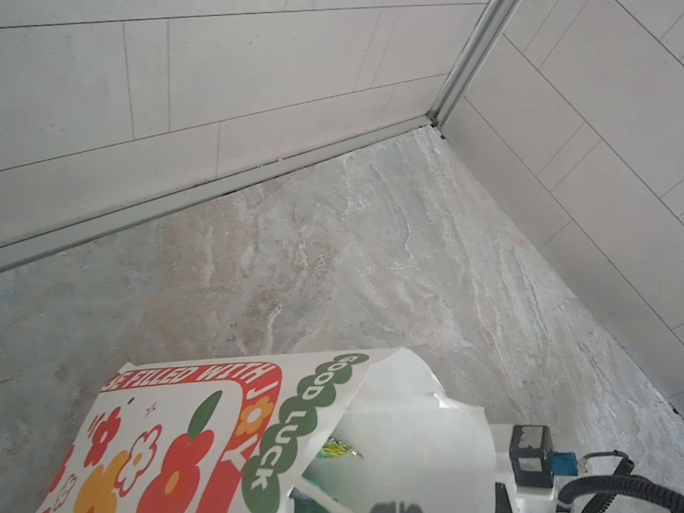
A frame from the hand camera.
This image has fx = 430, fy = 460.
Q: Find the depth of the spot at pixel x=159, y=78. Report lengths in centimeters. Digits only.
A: 43.5
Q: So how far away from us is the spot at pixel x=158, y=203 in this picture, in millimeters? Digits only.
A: 535
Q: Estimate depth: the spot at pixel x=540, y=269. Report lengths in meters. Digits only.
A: 0.697
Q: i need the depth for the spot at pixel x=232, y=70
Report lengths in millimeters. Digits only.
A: 480
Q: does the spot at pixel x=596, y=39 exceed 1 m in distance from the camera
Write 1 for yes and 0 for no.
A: 0
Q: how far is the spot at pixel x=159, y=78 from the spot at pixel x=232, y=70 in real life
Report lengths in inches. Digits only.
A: 3.0
